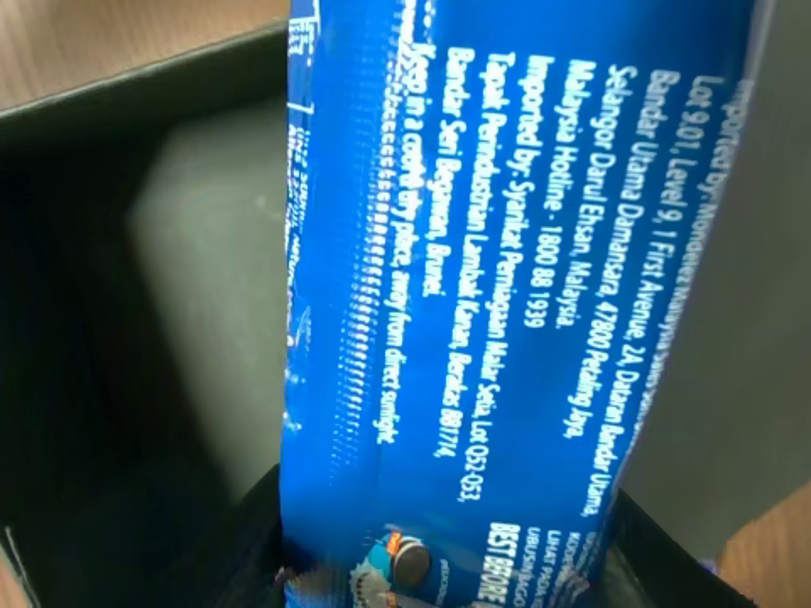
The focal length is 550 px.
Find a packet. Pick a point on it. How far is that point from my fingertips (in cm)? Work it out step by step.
Where the fingertips would meet: pixel (423, 503), depth: about 9.5 cm
Packet: pixel (514, 135), depth: about 5.1 cm
Forward = object depth - fingertip depth = 5.1 - 9.5 = -4.4 cm
Right of the fingertips: about 0.9 cm
Down from the fingertips: about -5.0 cm
Distance = sqrt(forward^2 + right^2 + down^2) = sqrt((-4.4)^2 + 0.9^2 + (-5.0)^2) = 6.7 cm
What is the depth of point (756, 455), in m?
0.247
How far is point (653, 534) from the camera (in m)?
0.066
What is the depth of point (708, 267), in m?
0.227
